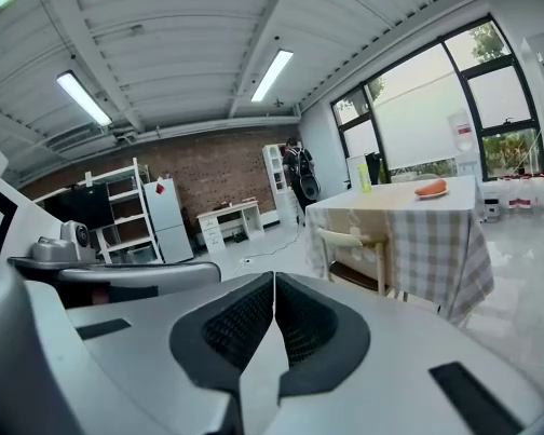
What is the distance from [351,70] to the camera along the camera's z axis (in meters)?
2.025

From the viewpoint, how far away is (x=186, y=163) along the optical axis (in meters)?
3.094

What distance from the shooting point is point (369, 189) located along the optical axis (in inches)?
35.18

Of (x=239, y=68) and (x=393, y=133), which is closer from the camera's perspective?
(x=239, y=68)

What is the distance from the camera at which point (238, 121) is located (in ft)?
10.266

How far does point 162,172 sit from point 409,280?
3871 mm

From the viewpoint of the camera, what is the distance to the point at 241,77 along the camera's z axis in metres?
1.955

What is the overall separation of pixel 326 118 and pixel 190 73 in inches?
112.18

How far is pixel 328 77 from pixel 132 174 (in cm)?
428.0

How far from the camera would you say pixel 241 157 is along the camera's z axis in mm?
3517

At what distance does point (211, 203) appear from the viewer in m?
3.375

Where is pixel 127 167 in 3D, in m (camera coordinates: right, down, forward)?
(-2.448, -0.756, 2.155)

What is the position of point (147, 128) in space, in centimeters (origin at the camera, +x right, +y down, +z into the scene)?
(-271.8, -180.8, 269.1)

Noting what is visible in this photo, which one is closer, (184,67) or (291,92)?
(184,67)

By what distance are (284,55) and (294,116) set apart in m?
2.349

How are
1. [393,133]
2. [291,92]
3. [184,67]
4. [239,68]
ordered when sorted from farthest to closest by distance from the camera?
[291,92]
[393,133]
[239,68]
[184,67]

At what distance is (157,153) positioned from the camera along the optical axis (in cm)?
283.3

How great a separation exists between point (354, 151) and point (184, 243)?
3.915 m

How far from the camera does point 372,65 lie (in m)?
1.740

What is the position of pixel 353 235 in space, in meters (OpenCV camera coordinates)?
(0.326, 0.080, 0.615)

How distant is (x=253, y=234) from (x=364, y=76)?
12.447ft

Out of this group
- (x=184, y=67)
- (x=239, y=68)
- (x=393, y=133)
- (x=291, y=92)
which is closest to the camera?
(x=184, y=67)
